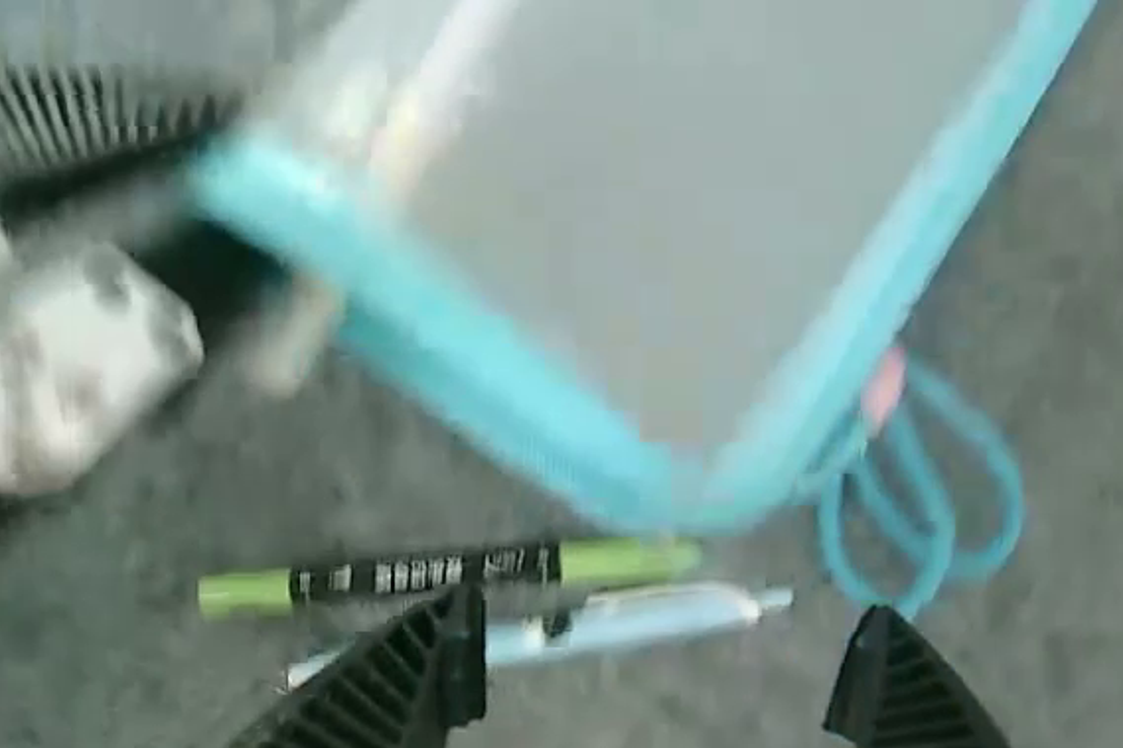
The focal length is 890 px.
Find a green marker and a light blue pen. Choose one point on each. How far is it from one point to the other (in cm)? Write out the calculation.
Green marker: at (587, 561), depth ≈ 25.9 cm
Light blue pen: at (626, 620), depth ≈ 26.6 cm
Gap in the image plane ≈ 2.2 cm
Depth gap = 26.6 − 25.9 = 0.7 cm
Distance = √(gap in the image plane² + depth gap²) = √(2.2² + 0.7²) = 2.3 cm
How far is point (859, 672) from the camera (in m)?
0.115
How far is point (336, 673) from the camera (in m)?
0.109
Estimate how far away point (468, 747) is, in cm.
27.2
